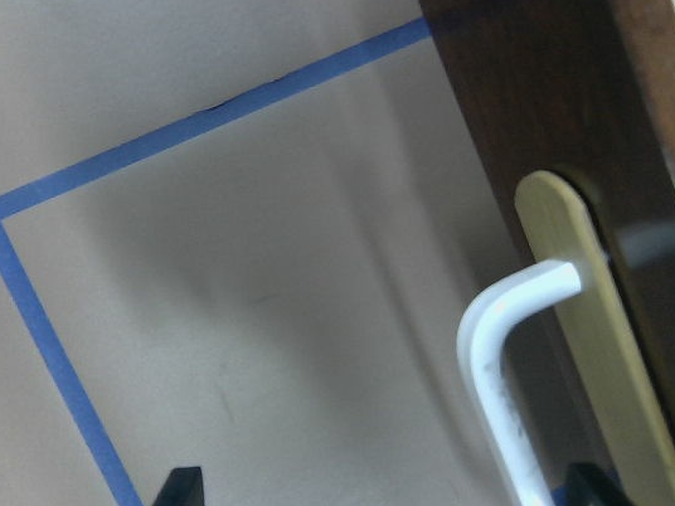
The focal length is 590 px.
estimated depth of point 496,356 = 17.3 cm
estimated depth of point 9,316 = 27.4 cm
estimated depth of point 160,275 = 28.1 cm
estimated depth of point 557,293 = 17.3 cm
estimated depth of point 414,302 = 29.8 cm
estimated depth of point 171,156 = 27.7 cm
